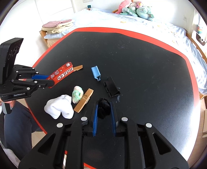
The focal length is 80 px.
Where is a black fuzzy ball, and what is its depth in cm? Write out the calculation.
Pixel: (103, 109)
Edges: (104, 97), (104, 118)
Span in pixels = 118 - 97 = 21 px
Real span ≈ 3.1 cm
Depth = focal length * real span / span in pixels = 80 * 3.1 / 21 = 11.8 cm
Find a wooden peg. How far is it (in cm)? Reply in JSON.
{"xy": [84, 102], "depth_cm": 15.4}
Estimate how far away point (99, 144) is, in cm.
11.7
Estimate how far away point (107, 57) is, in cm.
23.1
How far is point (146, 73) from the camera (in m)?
0.188
